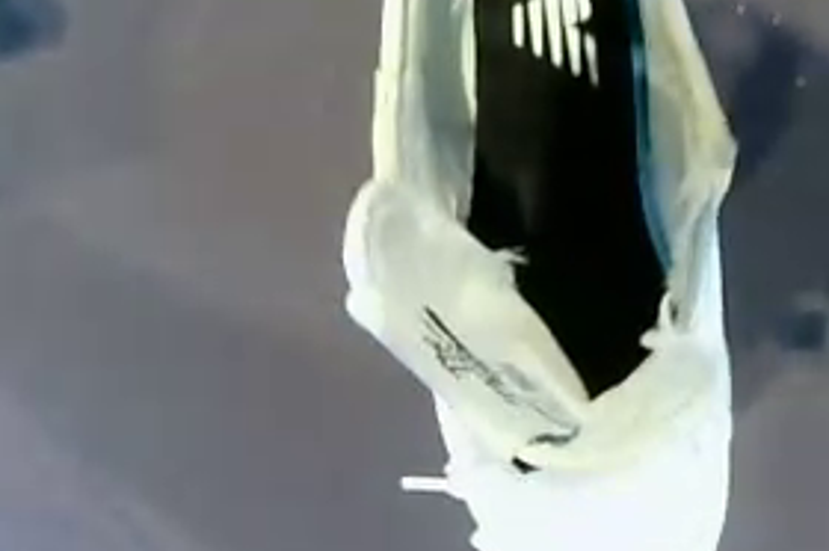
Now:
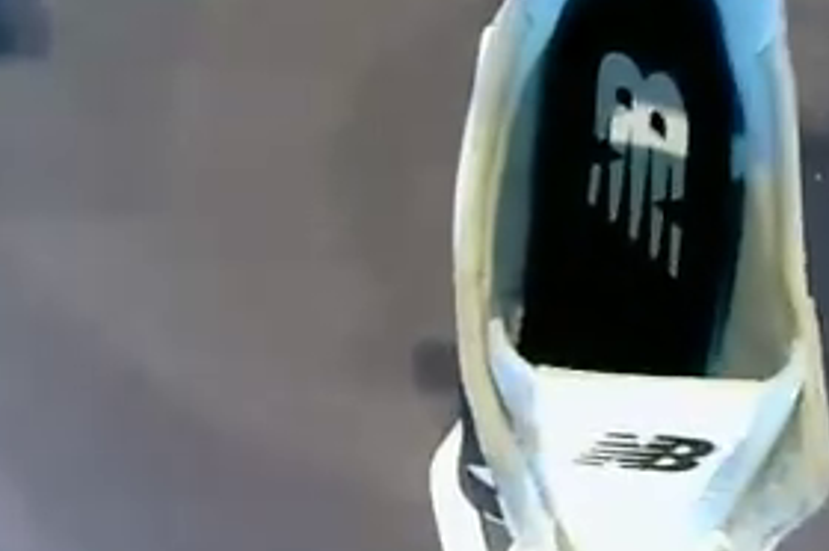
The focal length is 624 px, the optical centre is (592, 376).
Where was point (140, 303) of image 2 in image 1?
[154, 221]
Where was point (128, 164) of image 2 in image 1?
[137, 105]
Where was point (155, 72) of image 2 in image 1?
[153, 25]
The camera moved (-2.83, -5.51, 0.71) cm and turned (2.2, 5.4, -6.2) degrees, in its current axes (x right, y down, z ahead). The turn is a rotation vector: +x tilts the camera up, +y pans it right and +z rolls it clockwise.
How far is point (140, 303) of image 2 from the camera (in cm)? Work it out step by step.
In image 1: (154, 221)
Lens distortion: too large to triangulate
Depth by eye ≈ 20.2 cm
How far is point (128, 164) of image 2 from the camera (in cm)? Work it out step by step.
In image 1: (137, 105)
Lens distortion: too large to triangulate
Depth by eye ≈ 18.7 cm
